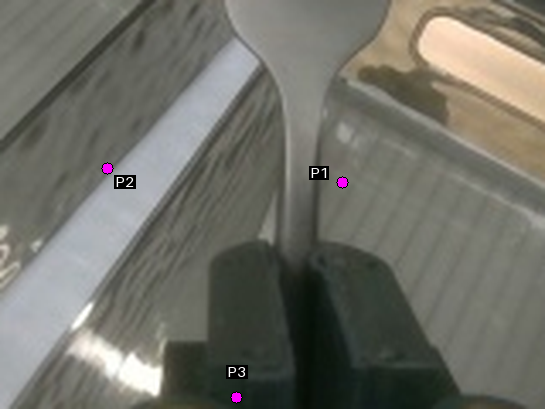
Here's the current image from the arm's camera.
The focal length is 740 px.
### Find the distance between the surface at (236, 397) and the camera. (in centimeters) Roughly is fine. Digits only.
7

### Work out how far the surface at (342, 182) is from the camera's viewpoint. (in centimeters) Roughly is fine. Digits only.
31

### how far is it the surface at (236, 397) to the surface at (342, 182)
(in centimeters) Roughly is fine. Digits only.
24

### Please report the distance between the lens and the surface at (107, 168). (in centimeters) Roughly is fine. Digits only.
29

